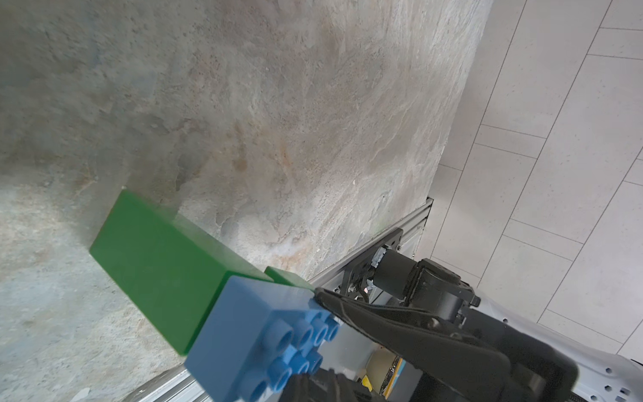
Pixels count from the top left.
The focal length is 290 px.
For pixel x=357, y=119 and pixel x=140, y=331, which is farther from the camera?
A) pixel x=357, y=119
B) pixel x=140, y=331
A
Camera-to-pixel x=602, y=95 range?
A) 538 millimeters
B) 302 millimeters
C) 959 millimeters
A
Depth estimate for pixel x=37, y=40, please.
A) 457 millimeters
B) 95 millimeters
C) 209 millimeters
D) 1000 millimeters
B
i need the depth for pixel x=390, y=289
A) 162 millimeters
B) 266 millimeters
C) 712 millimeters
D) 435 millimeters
D
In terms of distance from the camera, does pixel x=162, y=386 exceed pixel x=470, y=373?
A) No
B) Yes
B
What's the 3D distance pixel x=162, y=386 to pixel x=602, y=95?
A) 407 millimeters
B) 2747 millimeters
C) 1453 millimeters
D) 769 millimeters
D
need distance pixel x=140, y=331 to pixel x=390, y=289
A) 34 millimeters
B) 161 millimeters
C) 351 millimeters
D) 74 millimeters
C
